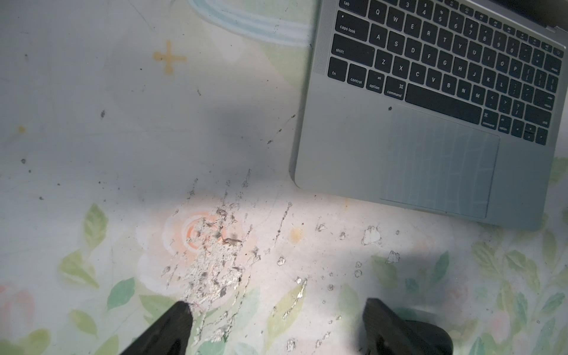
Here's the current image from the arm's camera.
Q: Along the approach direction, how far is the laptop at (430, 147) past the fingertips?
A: 13.3 centimeters in the pointing direction.
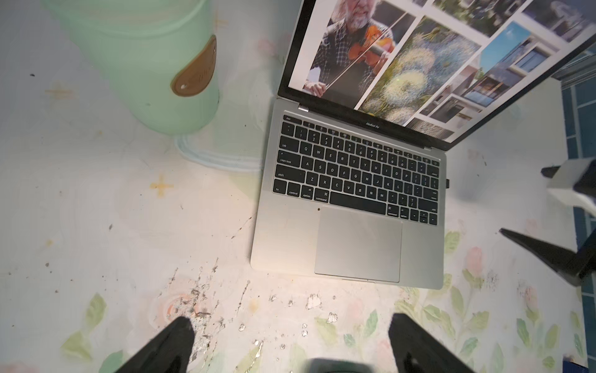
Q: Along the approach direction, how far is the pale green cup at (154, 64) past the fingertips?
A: 10.8 centimeters in the pointing direction.
